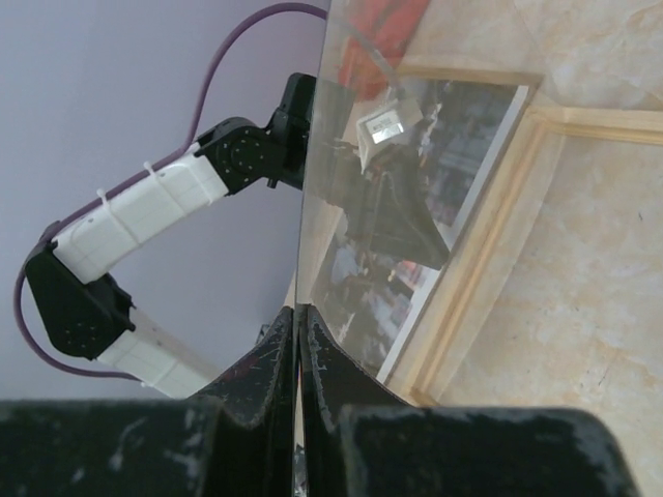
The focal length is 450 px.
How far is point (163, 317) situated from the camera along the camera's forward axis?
0.86 metres

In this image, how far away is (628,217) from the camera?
0.36 metres

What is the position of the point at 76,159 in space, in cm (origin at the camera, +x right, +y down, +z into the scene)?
(-43.1, -15.0, 73.4)

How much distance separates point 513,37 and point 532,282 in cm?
28.9

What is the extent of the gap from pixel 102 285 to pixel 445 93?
0.48 metres

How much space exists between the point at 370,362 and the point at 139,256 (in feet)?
1.58

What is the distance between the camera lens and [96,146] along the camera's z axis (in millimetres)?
742

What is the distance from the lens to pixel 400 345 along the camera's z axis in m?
0.55

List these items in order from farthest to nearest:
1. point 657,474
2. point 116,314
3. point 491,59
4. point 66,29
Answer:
point 66,29
point 491,59
point 116,314
point 657,474

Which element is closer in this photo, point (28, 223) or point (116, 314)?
point (116, 314)

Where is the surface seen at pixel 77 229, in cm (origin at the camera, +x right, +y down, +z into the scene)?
(-25.4, -1.9, 43.3)

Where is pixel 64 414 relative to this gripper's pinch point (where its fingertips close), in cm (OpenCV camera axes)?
(-0.9, -0.9, -11.7)

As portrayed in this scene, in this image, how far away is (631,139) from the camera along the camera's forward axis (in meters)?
0.37

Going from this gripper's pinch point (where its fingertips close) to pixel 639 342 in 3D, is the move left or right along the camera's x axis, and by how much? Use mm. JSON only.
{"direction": "right", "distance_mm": 233}

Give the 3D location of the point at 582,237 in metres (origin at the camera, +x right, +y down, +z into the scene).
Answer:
(0.212, -0.009, 0.387)

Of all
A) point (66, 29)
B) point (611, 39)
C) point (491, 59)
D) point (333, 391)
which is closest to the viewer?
point (333, 391)

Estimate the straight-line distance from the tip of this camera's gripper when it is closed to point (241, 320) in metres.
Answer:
0.82

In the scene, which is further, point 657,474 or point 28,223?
point 28,223

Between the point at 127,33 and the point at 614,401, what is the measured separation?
0.81 m

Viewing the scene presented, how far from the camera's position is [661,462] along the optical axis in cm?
29.9

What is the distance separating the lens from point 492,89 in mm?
519

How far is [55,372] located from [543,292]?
830 mm

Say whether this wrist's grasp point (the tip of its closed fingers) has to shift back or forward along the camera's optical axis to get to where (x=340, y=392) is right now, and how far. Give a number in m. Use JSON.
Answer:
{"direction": "back", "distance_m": 0.071}

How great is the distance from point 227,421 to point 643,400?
0.37m

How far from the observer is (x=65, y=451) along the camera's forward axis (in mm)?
30

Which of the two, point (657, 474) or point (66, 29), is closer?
point (657, 474)

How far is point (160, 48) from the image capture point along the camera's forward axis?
74.4cm
